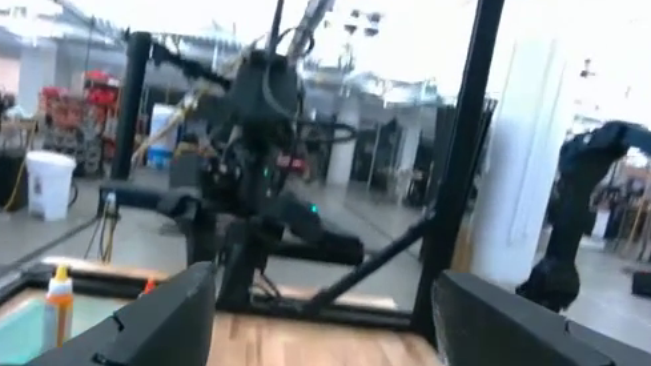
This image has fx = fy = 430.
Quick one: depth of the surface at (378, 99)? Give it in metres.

Depth: 3.964m.

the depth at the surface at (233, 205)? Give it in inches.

Around 16.9in.

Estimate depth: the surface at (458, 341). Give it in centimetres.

Around 9.4cm.

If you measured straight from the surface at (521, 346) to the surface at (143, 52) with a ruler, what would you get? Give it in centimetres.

roughly 109.2cm

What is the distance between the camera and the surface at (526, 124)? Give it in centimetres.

About 334.0cm.

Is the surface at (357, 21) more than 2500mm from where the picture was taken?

Yes

